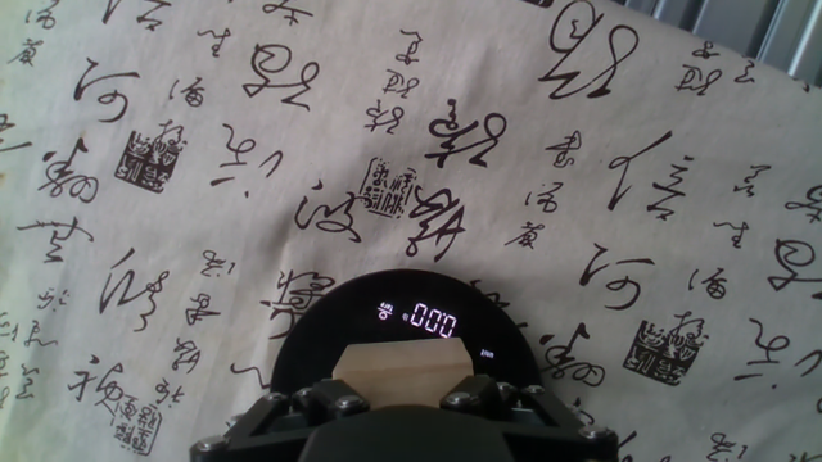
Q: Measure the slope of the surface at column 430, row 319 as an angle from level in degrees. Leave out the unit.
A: 2
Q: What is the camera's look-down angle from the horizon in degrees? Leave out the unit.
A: 84
